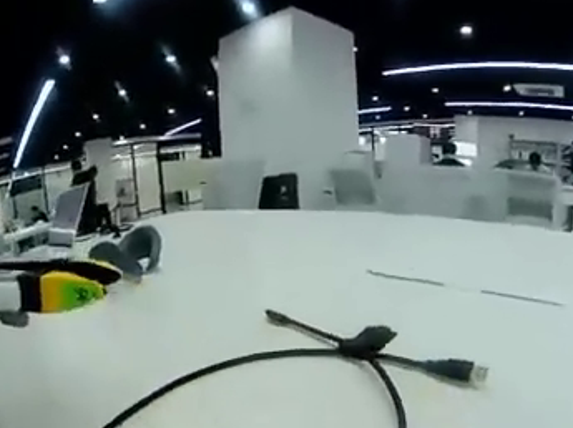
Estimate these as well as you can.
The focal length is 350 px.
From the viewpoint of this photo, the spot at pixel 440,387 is 221 mm away.
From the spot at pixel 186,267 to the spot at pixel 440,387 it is 550 mm.
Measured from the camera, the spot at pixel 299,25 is 2874 mm away.
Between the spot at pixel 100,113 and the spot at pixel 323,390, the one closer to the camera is the spot at pixel 323,390.
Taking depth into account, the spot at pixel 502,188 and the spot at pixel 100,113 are 5970 mm apart.
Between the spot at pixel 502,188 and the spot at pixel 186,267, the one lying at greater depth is the spot at pixel 502,188.
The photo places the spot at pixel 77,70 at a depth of 3605 mm.
